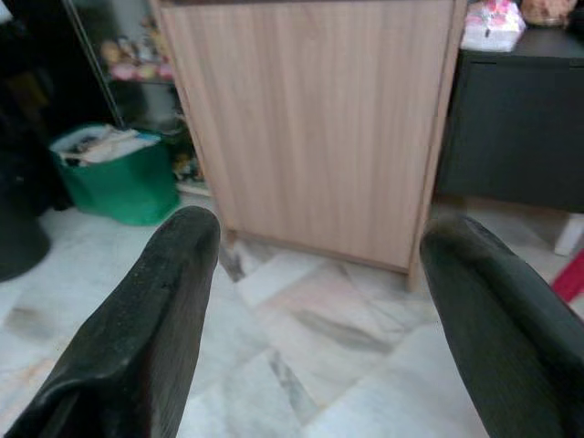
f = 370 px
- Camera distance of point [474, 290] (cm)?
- It's 7.7 cm away.
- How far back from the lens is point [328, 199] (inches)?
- The camera is 36.0 in from point [328, 199].
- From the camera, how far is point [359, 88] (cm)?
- Depth: 69.6 cm.
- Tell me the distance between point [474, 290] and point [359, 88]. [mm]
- They're about 677 mm apart.
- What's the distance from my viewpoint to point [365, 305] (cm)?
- I'd estimate 100.8 cm.
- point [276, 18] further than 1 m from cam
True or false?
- False.
